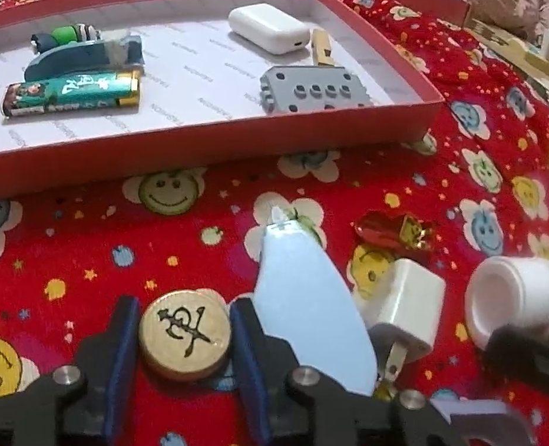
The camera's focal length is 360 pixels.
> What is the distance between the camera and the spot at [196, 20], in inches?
approx. 9.8 inches
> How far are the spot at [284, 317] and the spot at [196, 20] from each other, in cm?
approx. 23.9 centimetres
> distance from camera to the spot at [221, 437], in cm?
approx. 10.3 centimetres
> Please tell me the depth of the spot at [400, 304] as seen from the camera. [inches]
approx. 4.7 inches
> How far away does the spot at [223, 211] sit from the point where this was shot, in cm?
approx. 15.3 centimetres
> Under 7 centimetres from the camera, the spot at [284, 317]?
no
